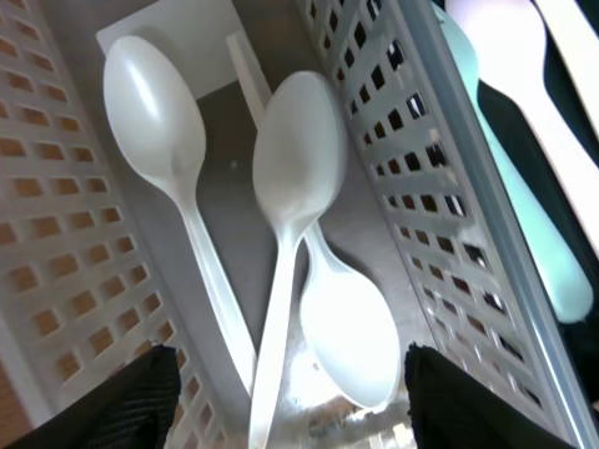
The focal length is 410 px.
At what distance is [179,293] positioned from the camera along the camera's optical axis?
0.584 feet

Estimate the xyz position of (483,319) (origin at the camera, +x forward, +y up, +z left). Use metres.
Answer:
(0.119, -0.028, -0.053)

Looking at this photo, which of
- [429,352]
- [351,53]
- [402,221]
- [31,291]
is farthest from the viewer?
[402,221]

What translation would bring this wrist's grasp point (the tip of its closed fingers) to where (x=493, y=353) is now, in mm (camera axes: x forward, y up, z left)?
(26, -5, -61)

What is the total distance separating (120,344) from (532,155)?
17.7 centimetres

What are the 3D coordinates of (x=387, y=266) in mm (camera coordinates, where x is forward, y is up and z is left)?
(180, -18, -38)

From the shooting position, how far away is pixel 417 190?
0.13 meters

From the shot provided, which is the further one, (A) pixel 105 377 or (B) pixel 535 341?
(A) pixel 105 377

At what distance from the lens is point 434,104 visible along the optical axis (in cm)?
9.4

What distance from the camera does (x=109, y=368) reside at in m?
0.12

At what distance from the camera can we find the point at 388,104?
121 millimetres

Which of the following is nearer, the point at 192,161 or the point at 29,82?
the point at 29,82

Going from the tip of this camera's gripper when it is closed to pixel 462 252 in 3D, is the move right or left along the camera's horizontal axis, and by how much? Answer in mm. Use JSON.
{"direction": "right", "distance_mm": 49}

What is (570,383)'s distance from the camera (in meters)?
0.10

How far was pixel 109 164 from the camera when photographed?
0.17 m

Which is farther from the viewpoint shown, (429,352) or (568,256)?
(568,256)

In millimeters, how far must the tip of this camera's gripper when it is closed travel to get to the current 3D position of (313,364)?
93

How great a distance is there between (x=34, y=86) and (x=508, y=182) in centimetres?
18.8

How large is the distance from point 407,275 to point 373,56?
0.10 metres

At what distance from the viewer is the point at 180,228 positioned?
17.5cm

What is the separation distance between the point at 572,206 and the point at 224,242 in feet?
0.49

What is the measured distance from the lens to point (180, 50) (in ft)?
0.56

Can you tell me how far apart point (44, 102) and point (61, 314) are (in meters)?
0.08

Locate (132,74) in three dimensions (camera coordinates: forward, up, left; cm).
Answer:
(15.9, 6.0, 6.7)

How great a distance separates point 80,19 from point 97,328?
131 millimetres

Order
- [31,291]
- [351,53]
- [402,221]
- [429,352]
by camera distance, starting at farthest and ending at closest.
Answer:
[402,221], [351,53], [31,291], [429,352]

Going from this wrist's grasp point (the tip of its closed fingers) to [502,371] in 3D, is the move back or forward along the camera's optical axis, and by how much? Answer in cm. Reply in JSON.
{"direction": "forward", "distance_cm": 2.4}
